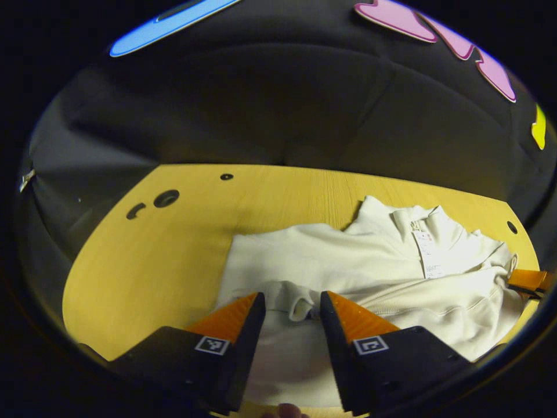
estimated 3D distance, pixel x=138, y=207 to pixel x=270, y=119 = 31.5 cm
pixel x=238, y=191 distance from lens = 31.2 cm
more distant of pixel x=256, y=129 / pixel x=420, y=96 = pixel x=256, y=129
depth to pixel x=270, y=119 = 26.4 cm
